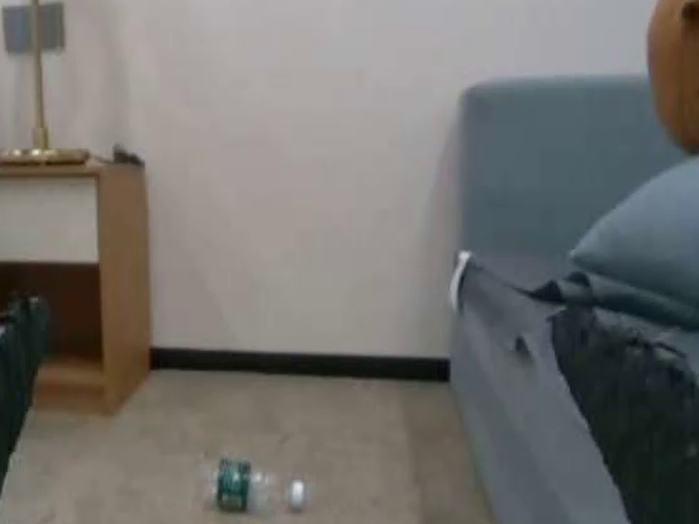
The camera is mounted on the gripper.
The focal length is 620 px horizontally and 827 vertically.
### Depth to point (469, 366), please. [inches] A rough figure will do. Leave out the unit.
50

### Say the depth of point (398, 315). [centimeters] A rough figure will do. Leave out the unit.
166

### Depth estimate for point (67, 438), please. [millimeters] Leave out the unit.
1229

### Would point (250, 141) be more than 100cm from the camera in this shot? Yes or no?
Yes

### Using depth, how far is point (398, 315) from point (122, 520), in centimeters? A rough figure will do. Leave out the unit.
88

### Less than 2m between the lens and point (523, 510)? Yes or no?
Yes

